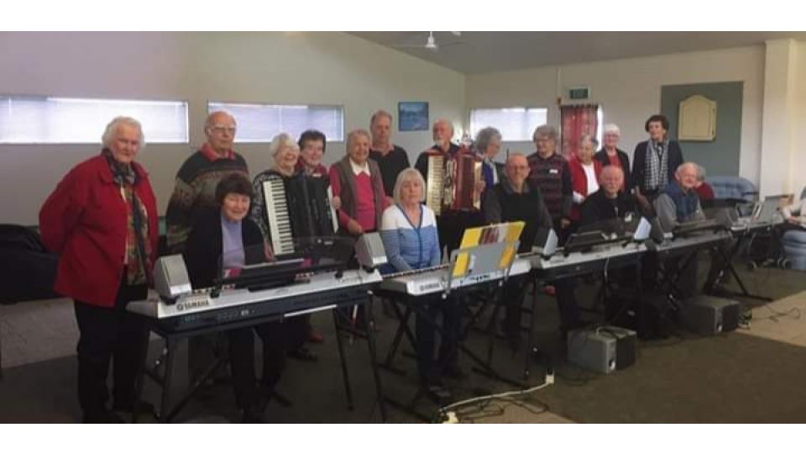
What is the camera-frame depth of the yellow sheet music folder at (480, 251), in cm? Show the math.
Edges: (452, 276), (524, 222)
Real size across the line of sight ~ 43.4 cm
Size in the image = sqrt((524 - 452)**2 + (276 - 222)**2) = 90 px
Focal length ~ 690 px
Depth = focal length * real size / size in the image = 690 * 43.4 / 90 = 332.7 cm
